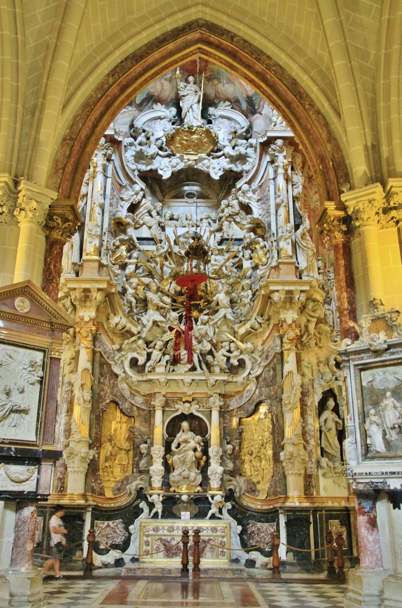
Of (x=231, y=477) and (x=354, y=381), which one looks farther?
(x=231, y=477)

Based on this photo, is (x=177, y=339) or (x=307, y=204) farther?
(x=307, y=204)

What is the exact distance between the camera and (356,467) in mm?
6730

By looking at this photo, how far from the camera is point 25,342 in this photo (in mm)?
6875

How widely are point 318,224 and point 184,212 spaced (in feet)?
25.0

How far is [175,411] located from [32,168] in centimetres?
665

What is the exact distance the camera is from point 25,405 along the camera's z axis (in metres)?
6.70

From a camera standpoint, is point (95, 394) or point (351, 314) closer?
point (351, 314)

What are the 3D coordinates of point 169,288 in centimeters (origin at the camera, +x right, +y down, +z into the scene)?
(-76, -37, 1431)

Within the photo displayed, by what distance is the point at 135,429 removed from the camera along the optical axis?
13.2 meters

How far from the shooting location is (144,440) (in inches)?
517

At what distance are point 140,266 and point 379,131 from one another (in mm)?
7414

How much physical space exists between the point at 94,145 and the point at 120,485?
7.15 metres

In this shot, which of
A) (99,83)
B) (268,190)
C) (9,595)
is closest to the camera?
(9,595)

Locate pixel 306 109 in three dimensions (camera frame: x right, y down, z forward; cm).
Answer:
(174, -320, 970)

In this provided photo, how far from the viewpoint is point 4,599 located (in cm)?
625

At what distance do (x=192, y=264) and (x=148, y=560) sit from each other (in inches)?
236

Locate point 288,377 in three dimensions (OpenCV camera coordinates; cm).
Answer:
(184, 154, 1237)

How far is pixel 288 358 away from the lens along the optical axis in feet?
41.1

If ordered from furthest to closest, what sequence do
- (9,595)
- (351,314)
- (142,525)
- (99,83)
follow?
(142,525) > (99,83) > (351,314) > (9,595)

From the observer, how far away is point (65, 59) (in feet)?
29.6

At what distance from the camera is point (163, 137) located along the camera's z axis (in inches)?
623

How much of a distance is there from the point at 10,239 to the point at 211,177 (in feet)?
27.9
